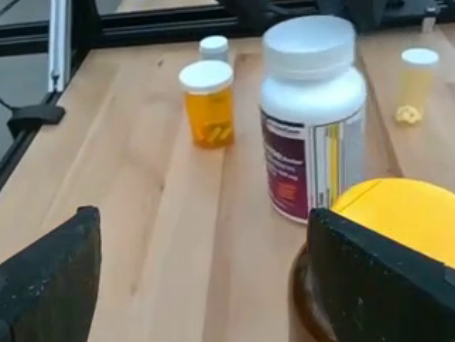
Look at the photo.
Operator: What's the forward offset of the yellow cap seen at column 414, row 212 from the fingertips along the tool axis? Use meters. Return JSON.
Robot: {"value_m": 0.032}
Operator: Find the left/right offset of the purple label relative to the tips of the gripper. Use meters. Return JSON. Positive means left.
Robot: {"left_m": -0.059}
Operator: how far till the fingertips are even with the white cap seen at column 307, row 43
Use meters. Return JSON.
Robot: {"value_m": 0.168}
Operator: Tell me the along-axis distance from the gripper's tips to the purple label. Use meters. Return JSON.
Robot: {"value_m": 0.172}
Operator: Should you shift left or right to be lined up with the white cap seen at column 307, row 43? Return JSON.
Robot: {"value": "right"}
